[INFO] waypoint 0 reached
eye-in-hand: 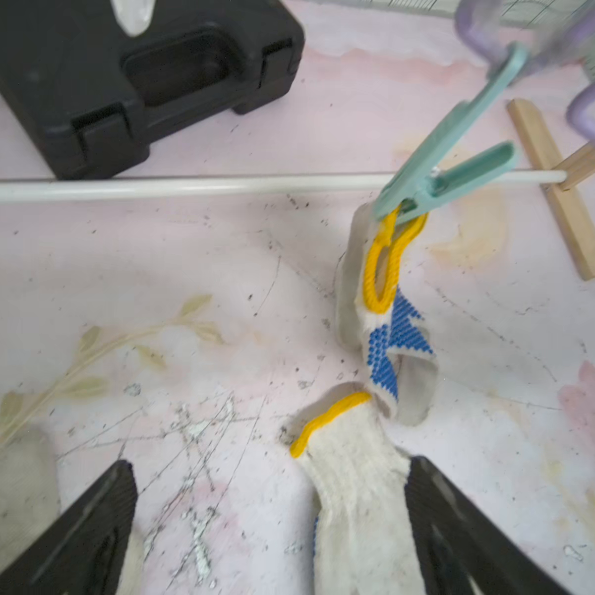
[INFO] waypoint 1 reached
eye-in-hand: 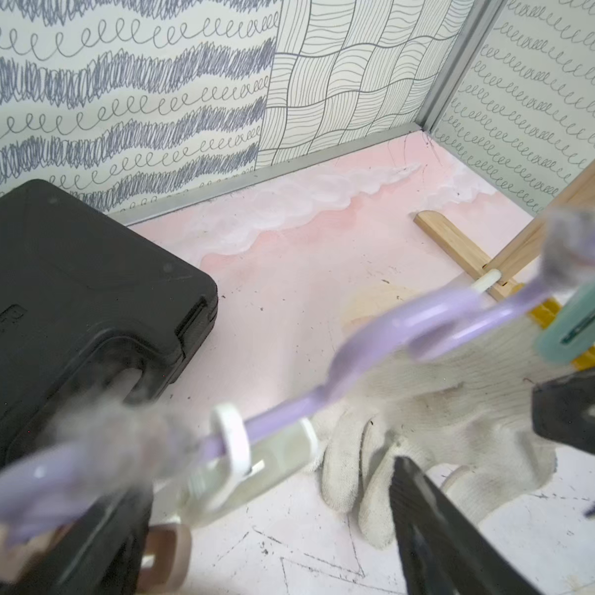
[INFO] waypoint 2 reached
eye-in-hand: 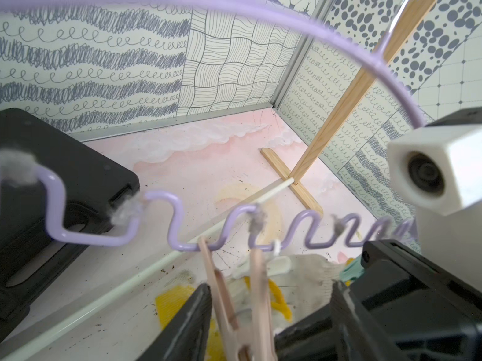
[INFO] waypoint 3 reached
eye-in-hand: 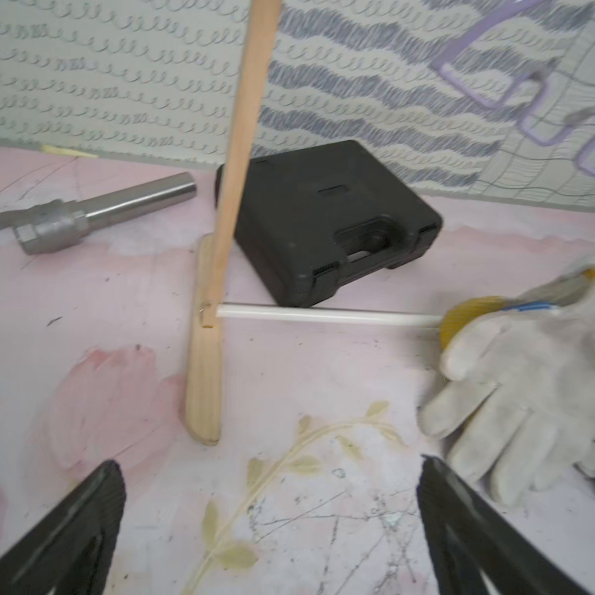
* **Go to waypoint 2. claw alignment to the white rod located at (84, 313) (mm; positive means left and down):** [202, 135]
